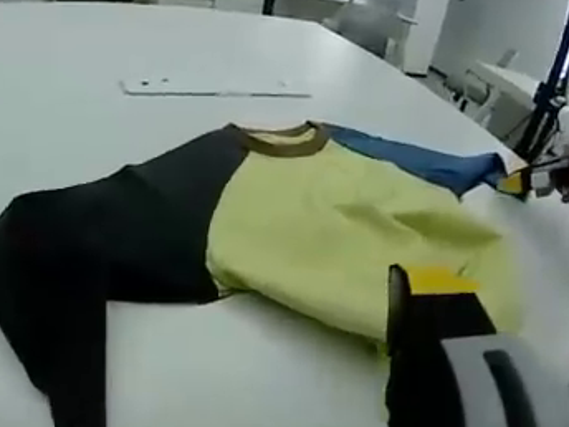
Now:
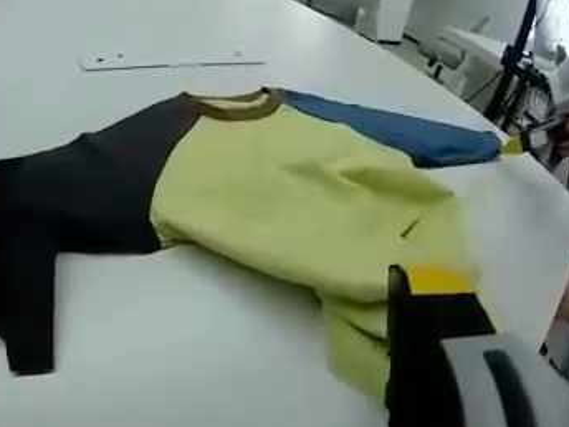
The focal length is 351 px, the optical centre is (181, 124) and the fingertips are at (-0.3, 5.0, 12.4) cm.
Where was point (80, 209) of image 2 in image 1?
[129, 250]
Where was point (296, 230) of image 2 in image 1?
[353, 277]
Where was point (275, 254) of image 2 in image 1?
[332, 302]
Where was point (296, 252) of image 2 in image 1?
[353, 300]
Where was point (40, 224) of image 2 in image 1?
[86, 265]
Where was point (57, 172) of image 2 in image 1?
[102, 208]
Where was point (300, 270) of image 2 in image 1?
[357, 320]
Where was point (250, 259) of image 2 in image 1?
[308, 307]
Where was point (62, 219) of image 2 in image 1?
[110, 260]
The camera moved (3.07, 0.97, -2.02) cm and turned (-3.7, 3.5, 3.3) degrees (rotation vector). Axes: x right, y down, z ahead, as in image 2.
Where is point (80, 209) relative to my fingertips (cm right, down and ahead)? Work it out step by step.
Match in image 1: (129, 250)
Lens distortion: too large to triangulate
Depth ≈ 24.2 cm
Right of the camera ≈ -7.3 cm
Down from the camera ≈ 6.2 cm
Offset = (right, down, depth) - fingertips = (-7.3, 6.2, 24.2) - (-0.3, 5.0, 12.4) = (-7.0, 1.2, 11.8) cm
Would the fingertips close on that exact spot? no
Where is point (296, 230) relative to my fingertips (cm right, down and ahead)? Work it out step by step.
Match in image 1: (353, 277)
Lens distortion: too large to triangulate
Depth ≈ 25.8 cm
Right of the camera ≈ 9.2 cm
Down from the camera ≈ 8.4 cm
Offset = (right, down, depth) - fingertips = (9.2, 8.4, 25.8) - (-0.3, 5.0, 12.4) = (9.5, 3.4, 13.4) cm
Would the fingertips close on that exact spot? no
